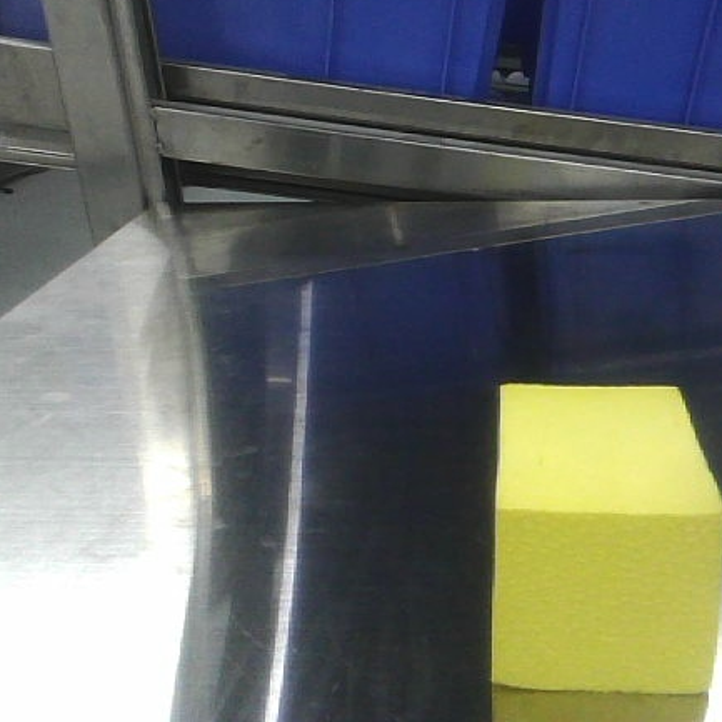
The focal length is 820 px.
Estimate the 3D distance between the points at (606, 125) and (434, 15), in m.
0.171
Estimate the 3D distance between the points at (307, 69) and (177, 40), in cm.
11.4
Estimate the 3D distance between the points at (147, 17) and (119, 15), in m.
0.037
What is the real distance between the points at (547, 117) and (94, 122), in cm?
36.1
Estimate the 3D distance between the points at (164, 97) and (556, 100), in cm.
32.7
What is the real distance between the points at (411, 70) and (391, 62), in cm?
1.9
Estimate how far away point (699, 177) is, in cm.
69.3
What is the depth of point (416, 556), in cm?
27.9
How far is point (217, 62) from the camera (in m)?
0.706
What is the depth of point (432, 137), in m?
0.690
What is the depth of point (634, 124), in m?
0.704
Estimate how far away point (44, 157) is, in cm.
72.6
